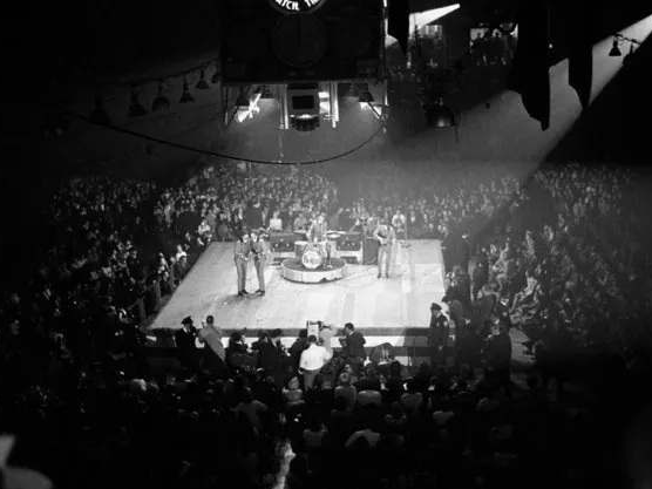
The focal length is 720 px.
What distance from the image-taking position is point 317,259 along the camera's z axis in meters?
13.6

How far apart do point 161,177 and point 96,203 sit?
3268 mm

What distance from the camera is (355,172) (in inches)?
878

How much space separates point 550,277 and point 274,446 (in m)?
5.30

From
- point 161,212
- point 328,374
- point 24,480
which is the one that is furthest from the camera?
point 161,212

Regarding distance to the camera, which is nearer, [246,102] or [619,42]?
[246,102]

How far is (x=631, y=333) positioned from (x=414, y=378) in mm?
2947

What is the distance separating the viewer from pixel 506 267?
11.8 metres

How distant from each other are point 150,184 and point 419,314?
10179mm

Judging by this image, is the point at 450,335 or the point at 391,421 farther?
the point at 450,335

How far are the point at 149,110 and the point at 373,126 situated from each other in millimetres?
8059

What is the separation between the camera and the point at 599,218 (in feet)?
43.2

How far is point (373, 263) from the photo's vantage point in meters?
14.9

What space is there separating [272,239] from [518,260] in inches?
235

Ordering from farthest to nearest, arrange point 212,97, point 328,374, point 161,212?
point 212,97 → point 161,212 → point 328,374

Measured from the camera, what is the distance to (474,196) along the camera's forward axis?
1699 centimetres

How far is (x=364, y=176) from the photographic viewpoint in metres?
21.8

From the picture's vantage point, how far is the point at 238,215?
666 inches

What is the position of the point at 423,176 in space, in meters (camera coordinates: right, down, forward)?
(2.90, -2.02, 21.23)

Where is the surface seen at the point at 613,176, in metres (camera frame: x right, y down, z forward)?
(6.72, -1.59, 16.75)

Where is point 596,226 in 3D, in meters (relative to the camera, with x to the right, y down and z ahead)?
(4.83, -0.31, 12.81)

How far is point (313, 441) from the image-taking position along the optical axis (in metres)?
6.22
